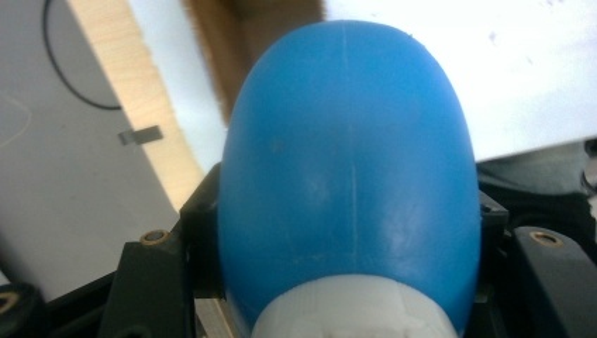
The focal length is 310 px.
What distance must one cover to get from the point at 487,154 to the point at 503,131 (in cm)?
3.5

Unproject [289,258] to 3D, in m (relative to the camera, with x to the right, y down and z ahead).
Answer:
(-0.002, 0.018, 0.063)

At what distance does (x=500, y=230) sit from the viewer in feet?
0.249

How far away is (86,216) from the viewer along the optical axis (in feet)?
4.357

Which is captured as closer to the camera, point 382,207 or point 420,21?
point 382,207

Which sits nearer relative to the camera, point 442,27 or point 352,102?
point 352,102

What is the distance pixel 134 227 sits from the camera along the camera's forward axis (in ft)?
4.392

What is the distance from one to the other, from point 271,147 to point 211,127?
38.4 centimetres

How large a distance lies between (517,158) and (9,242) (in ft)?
6.433

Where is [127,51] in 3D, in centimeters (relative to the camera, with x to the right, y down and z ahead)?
(-22.6, -15.5, 39.9)

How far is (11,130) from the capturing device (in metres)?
1.164

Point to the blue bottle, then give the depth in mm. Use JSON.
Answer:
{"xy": [348, 183], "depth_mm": 64}

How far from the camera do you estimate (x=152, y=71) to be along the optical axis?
0.408 m

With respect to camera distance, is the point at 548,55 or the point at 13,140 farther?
the point at 13,140

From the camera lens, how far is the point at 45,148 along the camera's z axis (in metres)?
1.194

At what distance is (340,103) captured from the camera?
0.068 meters

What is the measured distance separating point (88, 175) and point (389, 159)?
1469 mm

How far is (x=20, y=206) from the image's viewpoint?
1.314 meters
